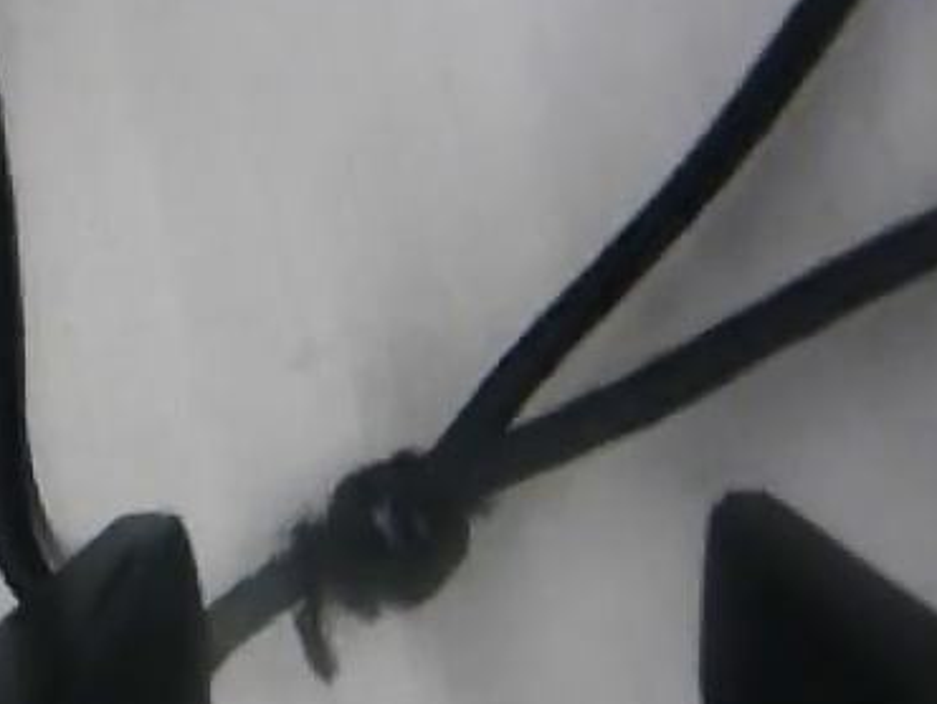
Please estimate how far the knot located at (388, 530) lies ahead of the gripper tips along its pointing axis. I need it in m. Estimated 0.068 meters.
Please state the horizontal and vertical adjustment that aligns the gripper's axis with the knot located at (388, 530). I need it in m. Go 0.009 meters to the left and 0.026 meters down.
